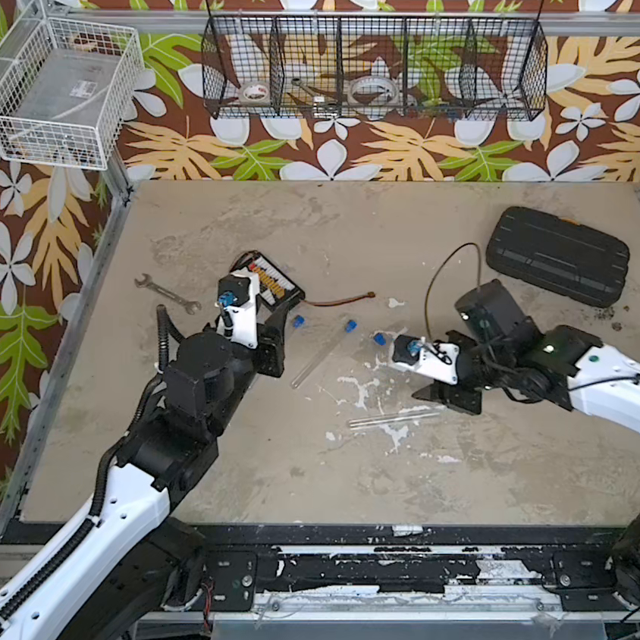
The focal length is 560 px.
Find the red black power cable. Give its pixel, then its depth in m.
(372, 293), 1.048 m
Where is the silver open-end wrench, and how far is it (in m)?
(189, 305), 1.031 m
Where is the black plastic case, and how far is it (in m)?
(530, 247), 1.050 m
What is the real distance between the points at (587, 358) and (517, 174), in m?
0.734
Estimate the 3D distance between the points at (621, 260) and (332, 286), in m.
0.544
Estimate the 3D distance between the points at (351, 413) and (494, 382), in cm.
30.8
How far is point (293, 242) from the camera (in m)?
1.139
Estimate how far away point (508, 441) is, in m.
0.880
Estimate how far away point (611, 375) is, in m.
0.553
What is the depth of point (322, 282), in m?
1.070
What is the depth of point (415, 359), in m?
0.701
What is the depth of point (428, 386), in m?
0.747
